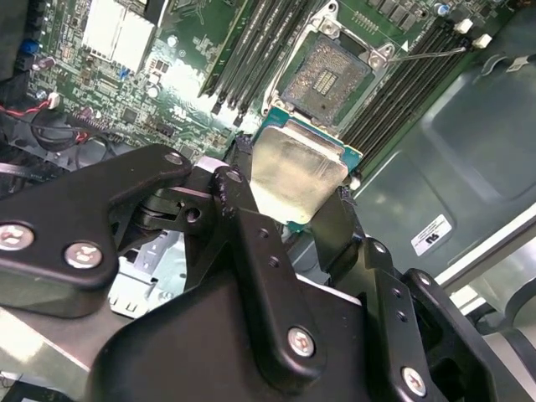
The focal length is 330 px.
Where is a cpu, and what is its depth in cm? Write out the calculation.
Position in the image: (297, 172)
Opposite edges: (253, 149), (331, 194)
Apparent span = √((331 − 253)² + (194 − 149)²) = 90 px
Physical span ≈ 4.1 cm
Depth = focal length × physical span / apparent span = 330 × 4.1 / 90 = 15.0 cm
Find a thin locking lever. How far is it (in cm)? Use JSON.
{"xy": [427, 54], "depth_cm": 25.4}
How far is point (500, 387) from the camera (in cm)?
8.0
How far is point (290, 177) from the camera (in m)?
0.146
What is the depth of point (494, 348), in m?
0.301
